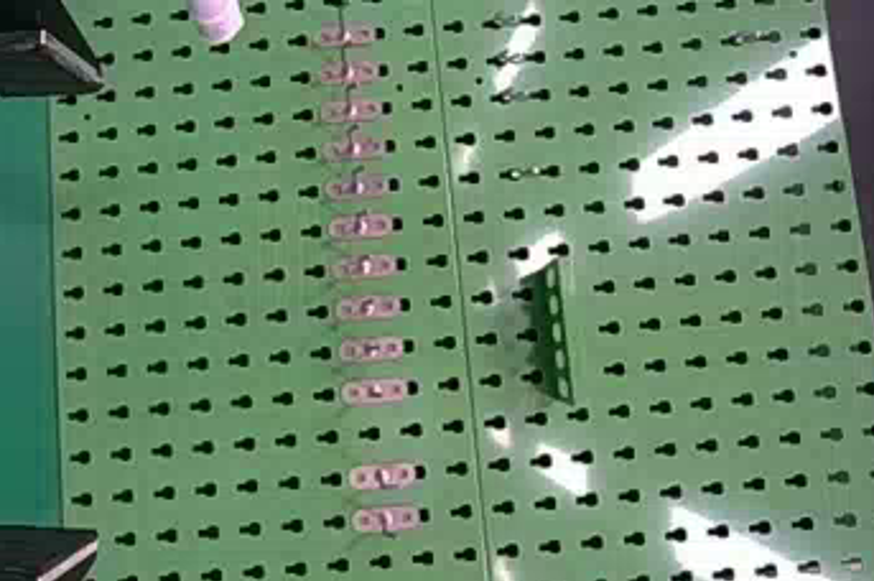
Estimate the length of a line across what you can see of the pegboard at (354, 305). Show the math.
True size ~ 100.0 cm
Edge pixels: (59, 305), (870, 305)
Size in pixels = 870 - 59 = 811 px
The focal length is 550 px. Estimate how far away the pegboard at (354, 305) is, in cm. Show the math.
Depth = focal length * true size / size in pixels = 550 * 100.0 / 811 = 67.8 cm
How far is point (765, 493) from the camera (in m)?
0.64
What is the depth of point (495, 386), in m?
0.68
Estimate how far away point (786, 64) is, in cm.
68.7
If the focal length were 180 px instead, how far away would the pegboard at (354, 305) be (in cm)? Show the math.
Depth = focal length * true size / size in pixels = 180 * 100.0 / 811 = 22.2 cm
